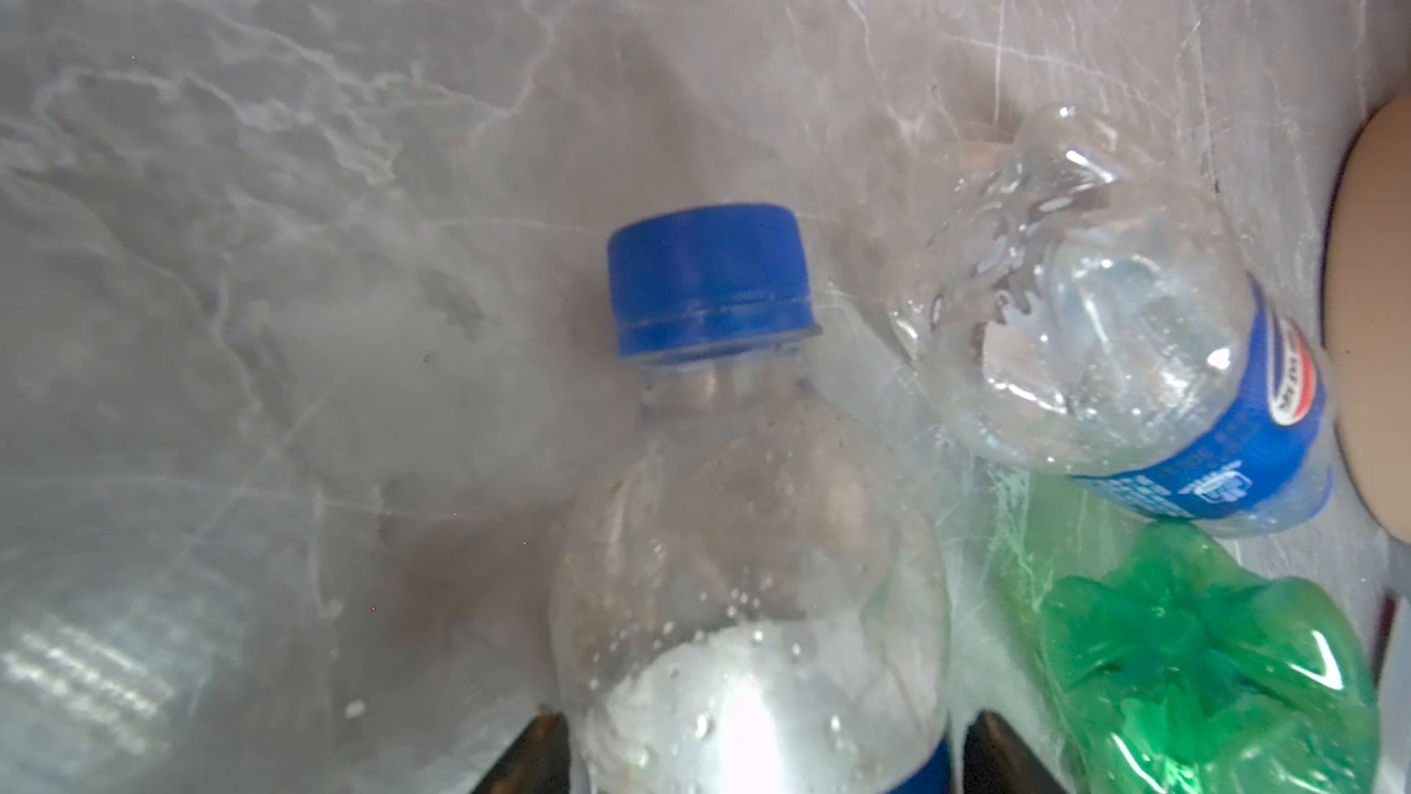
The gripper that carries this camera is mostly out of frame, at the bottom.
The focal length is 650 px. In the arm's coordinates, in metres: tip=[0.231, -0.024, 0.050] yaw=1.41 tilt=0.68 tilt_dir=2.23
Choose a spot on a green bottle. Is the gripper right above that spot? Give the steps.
Green bottle: pixel (1210, 688)
Going straight down, the gripper lands at: (763, 757)
Error right in the picture: about 0.089 m
Error up in the picture: about -0.004 m
Picture right, in the arm's axes = (cos(yaw), sin(yaw)) = (cos(1.41), sin(1.41)) = (0.160, 0.987)
Picture up, in the arm's axes = (-sin(yaw), cos(yaw)) = (-0.987, 0.160)
Move = error right * picture right + error up * picture up = 0.089 * (0.160, 0.987) + (-0.004) * (-0.987, 0.160) = (0.018, 0.087) m
Target = tip + move = (0.231, -0.024) + (0.018, 0.087) = (0.249, 0.063) m
Distance to move = sqrt(0.018^2 + 0.087^2) = 0.089 m
Lined up (within 0.02 m)? 0.089 >= 0.02, so no
